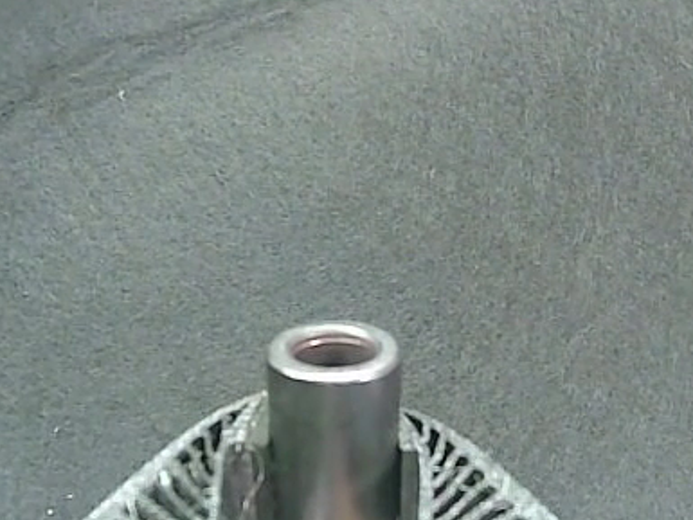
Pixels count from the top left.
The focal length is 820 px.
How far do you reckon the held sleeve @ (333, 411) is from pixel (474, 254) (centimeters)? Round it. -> 17 cm.
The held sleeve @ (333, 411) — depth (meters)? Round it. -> 0.12 m.
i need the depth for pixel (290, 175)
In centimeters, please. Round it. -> 28 cm.
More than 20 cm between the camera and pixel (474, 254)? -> Yes.
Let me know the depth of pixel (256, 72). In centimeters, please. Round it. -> 29 cm.
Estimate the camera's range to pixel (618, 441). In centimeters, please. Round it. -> 26 cm.
